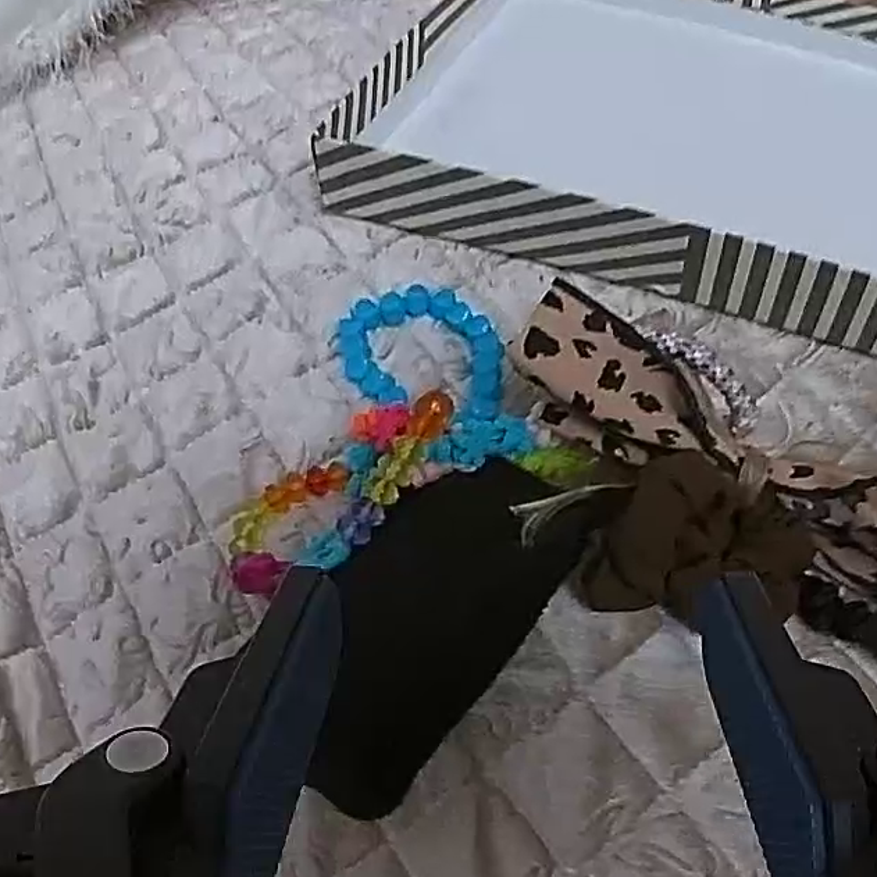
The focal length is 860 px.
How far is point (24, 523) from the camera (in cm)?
24.1
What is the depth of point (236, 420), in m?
0.271
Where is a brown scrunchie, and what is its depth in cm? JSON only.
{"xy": [694, 523], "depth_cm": 21.7}
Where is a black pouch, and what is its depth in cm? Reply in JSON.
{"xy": [446, 592], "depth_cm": 19.8}
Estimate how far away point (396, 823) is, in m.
0.188
